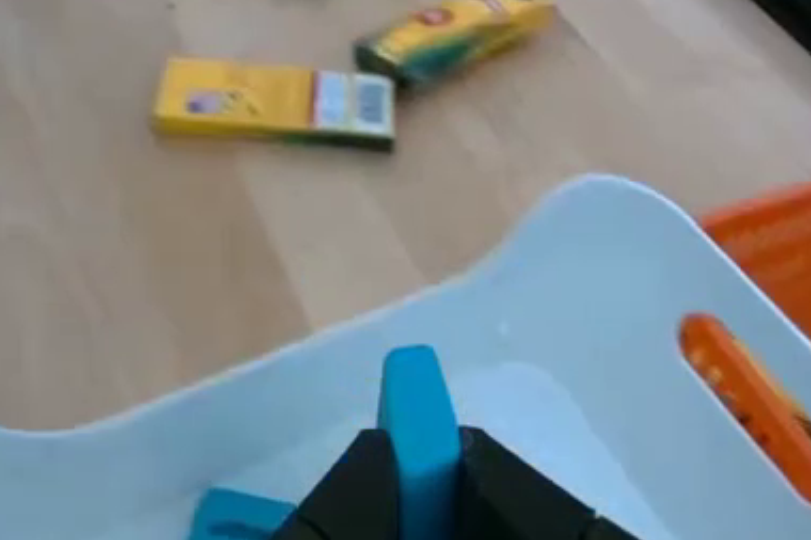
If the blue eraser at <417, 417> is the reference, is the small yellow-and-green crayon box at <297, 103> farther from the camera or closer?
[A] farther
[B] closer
A
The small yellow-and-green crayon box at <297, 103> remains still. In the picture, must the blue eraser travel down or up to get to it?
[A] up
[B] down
A
